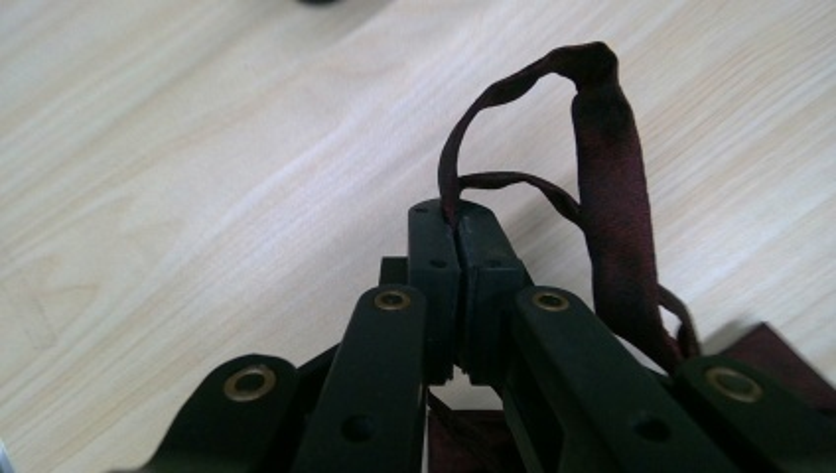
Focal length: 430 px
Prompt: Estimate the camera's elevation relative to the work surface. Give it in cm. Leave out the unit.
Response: 15.1

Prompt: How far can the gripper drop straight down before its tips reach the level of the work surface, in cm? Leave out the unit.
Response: 4.0

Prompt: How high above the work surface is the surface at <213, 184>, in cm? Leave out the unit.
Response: 0.0

